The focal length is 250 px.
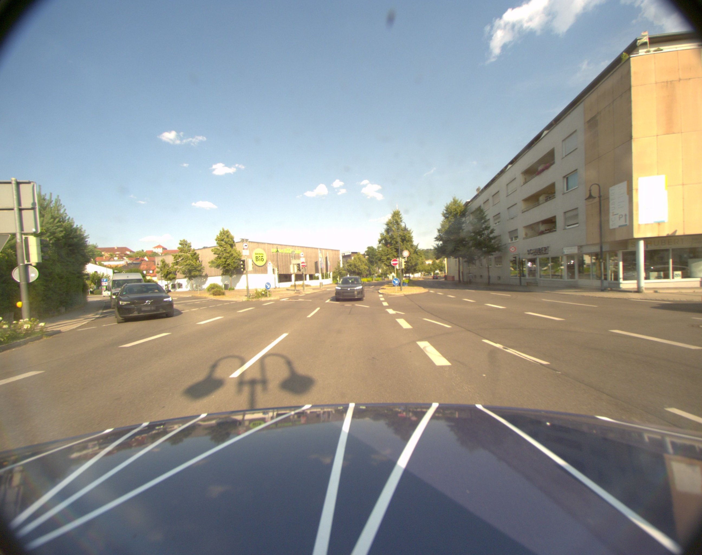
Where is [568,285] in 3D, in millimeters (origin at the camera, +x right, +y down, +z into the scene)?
(16945, 395, 19370)

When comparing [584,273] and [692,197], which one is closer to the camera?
[692,197]

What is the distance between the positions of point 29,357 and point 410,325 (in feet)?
32.8

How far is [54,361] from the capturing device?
5.62m

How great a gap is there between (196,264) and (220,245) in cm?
957

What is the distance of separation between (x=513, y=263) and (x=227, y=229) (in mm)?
40530

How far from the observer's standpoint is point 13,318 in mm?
10758

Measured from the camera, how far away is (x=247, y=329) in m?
8.53

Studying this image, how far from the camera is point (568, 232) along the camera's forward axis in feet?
62.2

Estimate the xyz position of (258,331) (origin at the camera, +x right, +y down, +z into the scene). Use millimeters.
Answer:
(-3064, 1681, 8042)

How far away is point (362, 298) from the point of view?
16503mm

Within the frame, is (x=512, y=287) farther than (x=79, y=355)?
Yes

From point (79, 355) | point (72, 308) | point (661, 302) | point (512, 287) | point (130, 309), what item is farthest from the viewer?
point (512, 287)

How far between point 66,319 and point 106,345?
991cm

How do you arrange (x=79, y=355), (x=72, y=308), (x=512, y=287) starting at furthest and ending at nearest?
(x=512, y=287), (x=72, y=308), (x=79, y=355)

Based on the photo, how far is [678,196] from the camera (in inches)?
518

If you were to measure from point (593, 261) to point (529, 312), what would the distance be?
1294 cm

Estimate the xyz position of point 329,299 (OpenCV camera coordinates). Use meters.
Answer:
(-1.73, 1.46, 18.58)

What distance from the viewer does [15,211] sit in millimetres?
8422

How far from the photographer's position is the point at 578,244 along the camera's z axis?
17923 millimetres

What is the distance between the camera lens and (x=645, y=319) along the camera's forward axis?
26.2ft

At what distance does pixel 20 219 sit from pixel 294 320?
9927 mm

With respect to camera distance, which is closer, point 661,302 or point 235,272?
point 661,302
